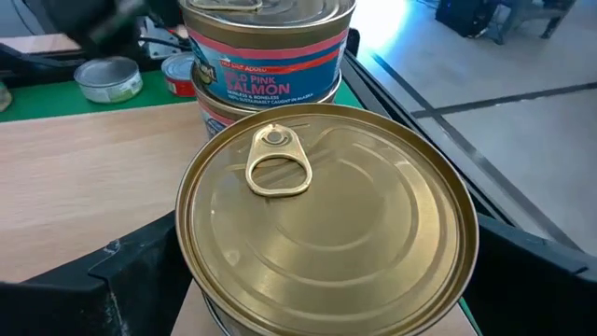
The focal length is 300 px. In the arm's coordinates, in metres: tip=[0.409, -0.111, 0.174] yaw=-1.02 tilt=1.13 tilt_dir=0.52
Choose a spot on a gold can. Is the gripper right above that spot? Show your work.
Gold can: at (325, 219)
Going straight down, the gripper lands at: (327, 220)
Offset right in the image ≈ -0.004 m
Offset up in the image ≈ -0.015 m
Image right, in the arm's axes = (cos(yaw), sin(yaw)) = (cos(-1.02), sin(-1.02)) = (0.523, -0.852)
Image up, in the arm's axes = (-sin(yaw), cos(yaw)) = (0.852, 0.523)
Move = offset right × image right + offset up × image up = -0.004 × (0.523, -0.852) + (-0.015) × (0.852, 0.523) = (-0.015, -0.004) m
Goal = tip + move = (0.409, -0.111) + (-0.015, -0.004) = (0.394, -0.115) m
Distance to move = √((-0.015)² + (-0.004)²) = 0.016 m
Lined up (within 0.02 m)? 0.016 < 0.02, so yes
